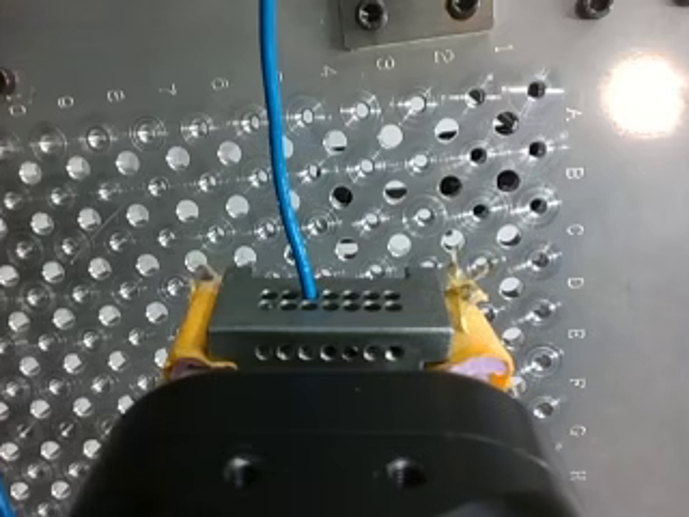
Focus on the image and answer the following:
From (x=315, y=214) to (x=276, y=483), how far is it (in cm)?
18.6

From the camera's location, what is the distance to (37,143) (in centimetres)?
25.2

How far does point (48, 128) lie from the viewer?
25.0 centimetres

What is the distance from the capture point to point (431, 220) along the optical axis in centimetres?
25.0

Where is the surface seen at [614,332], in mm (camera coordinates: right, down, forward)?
(109, 30, 265)

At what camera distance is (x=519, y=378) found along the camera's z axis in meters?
0.273

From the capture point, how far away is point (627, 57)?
22.9 cm

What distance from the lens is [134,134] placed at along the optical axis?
24.8cm

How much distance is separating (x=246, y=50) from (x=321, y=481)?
19.7 cm

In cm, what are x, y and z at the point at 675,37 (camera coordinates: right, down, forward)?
(11.3, -7.5, 22.7)

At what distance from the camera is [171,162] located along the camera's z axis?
250 mm

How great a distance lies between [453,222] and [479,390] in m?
0.169

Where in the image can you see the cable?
[278,138]

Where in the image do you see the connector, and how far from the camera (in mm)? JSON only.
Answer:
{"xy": [326, 324], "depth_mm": 109}

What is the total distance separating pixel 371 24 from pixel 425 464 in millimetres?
186

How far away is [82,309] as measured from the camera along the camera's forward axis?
0.268 meters
